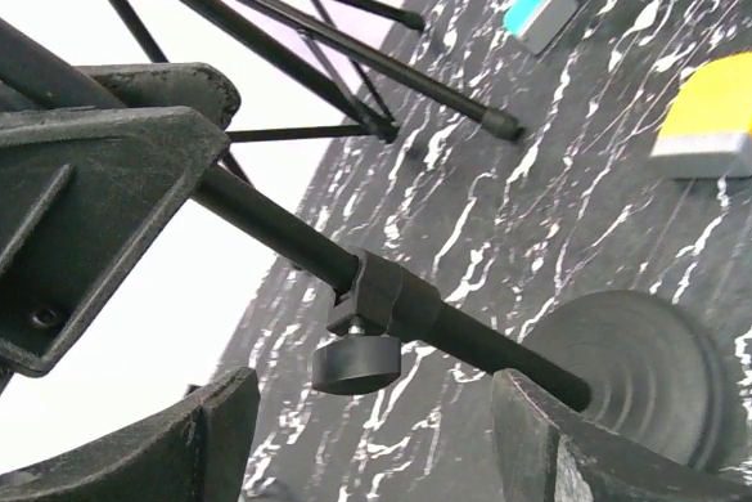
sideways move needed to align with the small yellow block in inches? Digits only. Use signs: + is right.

6

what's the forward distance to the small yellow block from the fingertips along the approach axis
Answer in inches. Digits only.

5

